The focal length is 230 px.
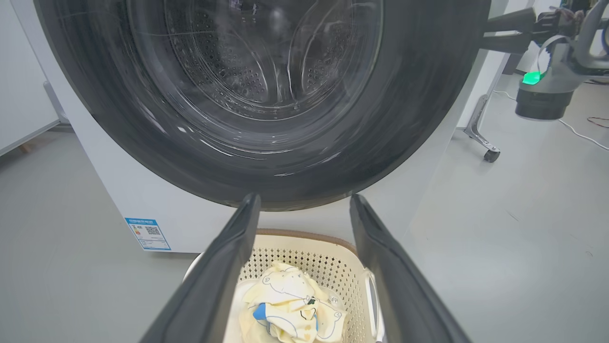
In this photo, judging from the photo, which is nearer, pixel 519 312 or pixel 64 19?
pixel 64 19

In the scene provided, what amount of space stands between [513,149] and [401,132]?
3.765 feet

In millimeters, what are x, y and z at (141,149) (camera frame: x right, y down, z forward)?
(-227, -23, 328)

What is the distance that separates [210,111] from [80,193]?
676 mm

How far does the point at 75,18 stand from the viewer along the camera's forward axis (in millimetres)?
243

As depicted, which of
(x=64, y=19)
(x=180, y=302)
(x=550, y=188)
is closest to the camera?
(x=180, y=302)

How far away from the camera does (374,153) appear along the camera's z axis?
320mm

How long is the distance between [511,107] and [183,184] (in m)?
2.039

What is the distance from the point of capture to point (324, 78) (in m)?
0.335

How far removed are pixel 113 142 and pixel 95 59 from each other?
133mm

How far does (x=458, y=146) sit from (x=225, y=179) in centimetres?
110.3

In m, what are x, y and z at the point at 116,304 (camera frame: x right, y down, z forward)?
(-0.370, 0.278, 0.454)

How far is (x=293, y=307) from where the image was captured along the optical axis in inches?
13.45

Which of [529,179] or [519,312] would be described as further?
[529,179]

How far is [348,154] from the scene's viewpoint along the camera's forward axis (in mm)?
329

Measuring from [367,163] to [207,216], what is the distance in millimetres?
316

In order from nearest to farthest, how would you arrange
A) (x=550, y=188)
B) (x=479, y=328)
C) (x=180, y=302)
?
(x=180, y=302) < (x=479, y=328) < (x=550, y=188)

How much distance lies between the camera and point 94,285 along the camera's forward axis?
48.1cm

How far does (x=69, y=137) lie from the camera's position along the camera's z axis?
0.995m

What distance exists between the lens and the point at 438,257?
22.74 inches

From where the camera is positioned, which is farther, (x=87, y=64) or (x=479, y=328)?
(x=479, y=328)

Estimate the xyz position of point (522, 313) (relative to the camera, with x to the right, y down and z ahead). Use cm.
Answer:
(46.5, 31.1, 46.4)

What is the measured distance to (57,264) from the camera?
0.513 metres
